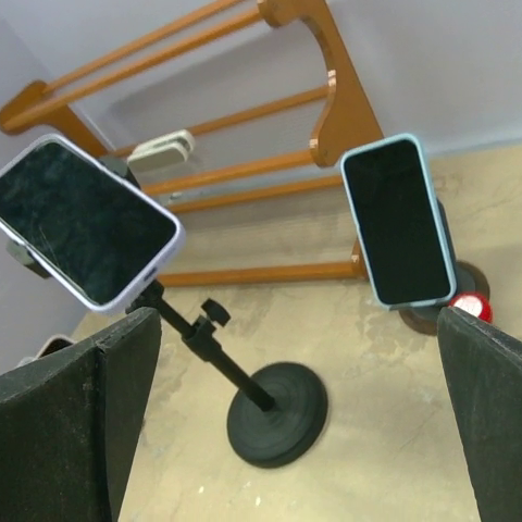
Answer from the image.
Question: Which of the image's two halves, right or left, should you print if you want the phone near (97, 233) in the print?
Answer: left

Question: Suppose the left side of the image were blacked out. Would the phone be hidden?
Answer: yes

